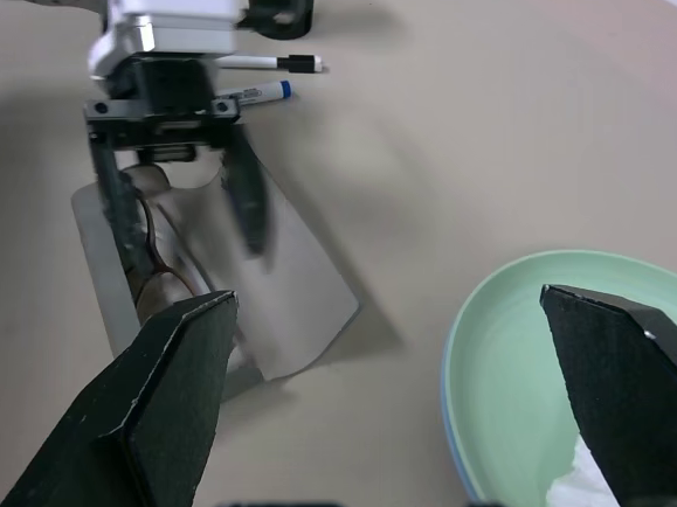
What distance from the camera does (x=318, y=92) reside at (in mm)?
369

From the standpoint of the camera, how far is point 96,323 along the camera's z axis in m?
0.233

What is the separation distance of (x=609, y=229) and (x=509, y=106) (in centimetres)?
13.6

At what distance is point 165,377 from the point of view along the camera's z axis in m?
0.068

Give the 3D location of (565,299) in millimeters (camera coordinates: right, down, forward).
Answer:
(46, 9, 94)

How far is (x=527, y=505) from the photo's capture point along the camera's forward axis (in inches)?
7.86

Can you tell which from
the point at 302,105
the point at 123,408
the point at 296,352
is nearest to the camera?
the point at 123,408

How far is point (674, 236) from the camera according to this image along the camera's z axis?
307mm

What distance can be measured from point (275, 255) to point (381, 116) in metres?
0.159

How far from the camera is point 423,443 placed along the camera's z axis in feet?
0.700

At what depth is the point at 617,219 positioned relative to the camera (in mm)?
313

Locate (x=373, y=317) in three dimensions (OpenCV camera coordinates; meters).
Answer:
(0.019, 0.034, 0.250)

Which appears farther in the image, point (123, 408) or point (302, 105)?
point (302, 105)

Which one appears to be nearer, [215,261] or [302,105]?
[215,261]

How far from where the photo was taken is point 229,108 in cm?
24.5

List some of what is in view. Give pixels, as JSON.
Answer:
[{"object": "glasses", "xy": [153, 280]}]

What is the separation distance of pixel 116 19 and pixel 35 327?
0.507 ft
